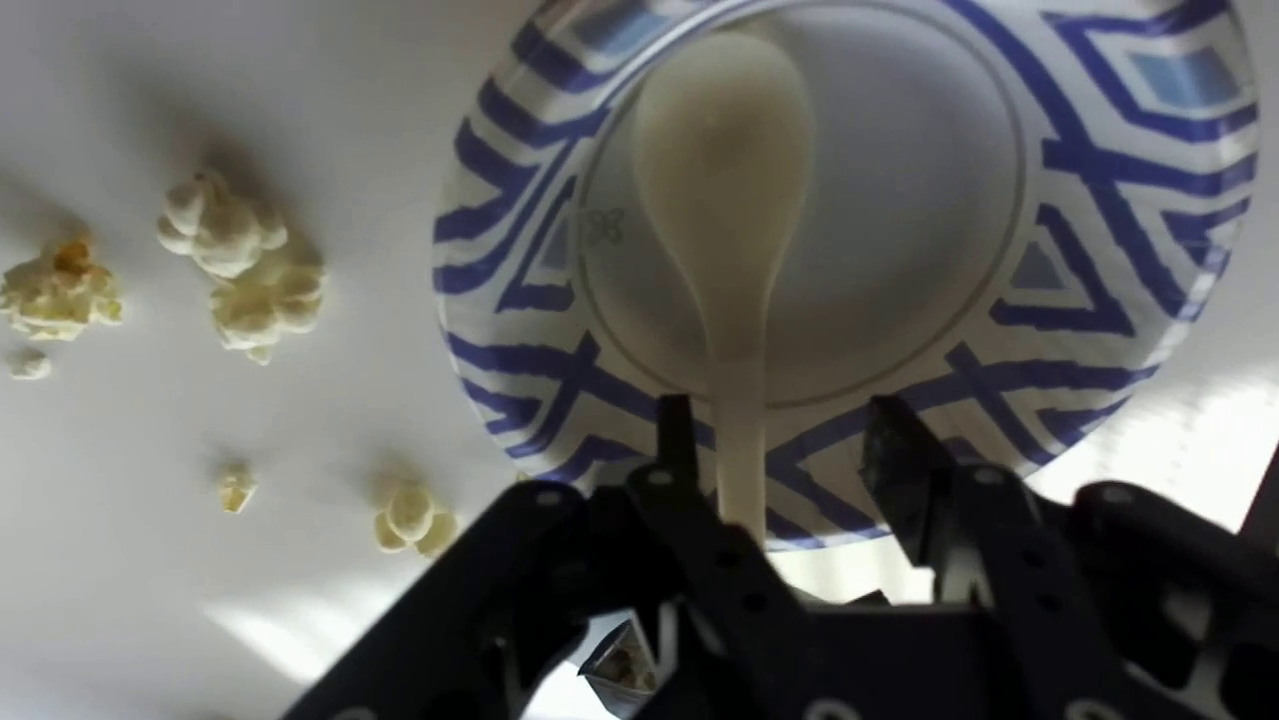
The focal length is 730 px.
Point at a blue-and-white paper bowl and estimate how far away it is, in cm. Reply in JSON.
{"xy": [1089, 320], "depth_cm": 15.7}
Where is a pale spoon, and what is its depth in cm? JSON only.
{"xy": [724, 150], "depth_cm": 14.5}
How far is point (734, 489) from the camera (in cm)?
17.3
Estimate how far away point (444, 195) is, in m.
0.120
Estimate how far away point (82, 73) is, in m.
0.135
